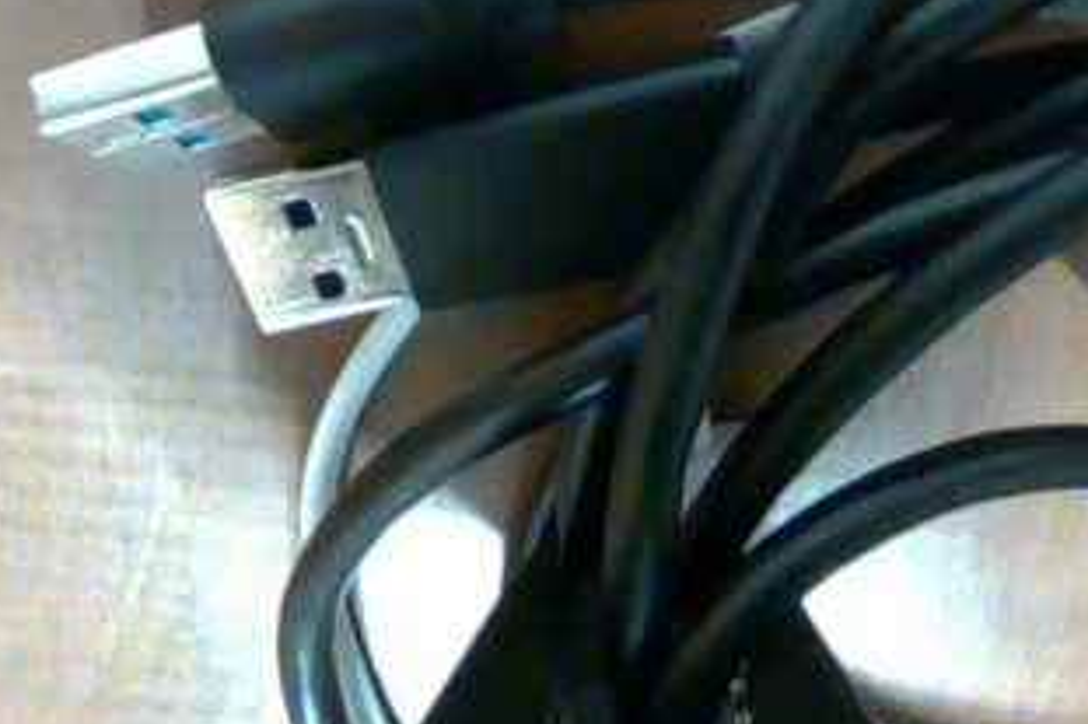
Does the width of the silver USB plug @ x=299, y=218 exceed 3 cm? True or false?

False.

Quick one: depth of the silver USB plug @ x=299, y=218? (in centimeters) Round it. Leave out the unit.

9

